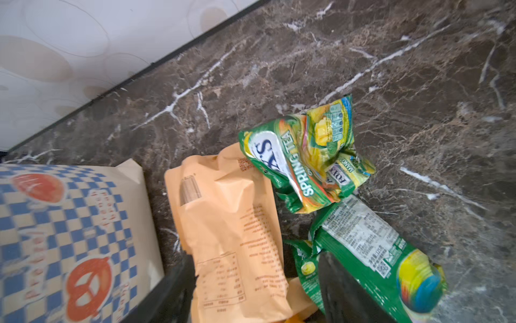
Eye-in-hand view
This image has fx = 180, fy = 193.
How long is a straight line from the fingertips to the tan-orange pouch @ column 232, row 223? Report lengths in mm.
150
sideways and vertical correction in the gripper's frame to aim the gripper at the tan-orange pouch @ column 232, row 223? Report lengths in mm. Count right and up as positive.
[-32, -90]
